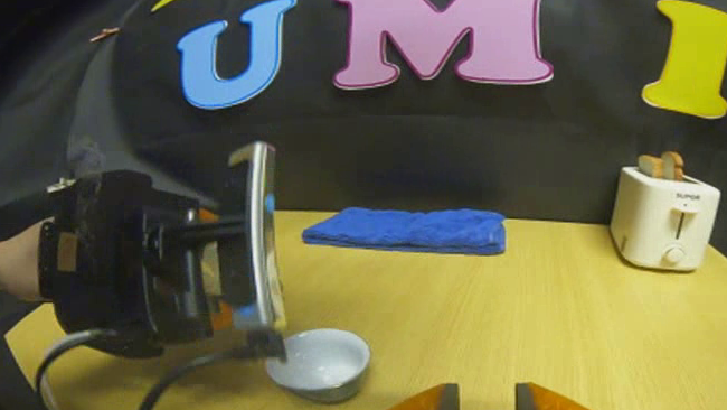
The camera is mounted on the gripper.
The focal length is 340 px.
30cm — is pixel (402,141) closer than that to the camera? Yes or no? No
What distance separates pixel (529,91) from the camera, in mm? 471mm
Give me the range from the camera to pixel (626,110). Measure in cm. 40.6cm
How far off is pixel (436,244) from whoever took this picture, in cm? 50.2cm
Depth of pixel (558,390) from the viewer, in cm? 18.8cm
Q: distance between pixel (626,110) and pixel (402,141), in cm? 39.8cm
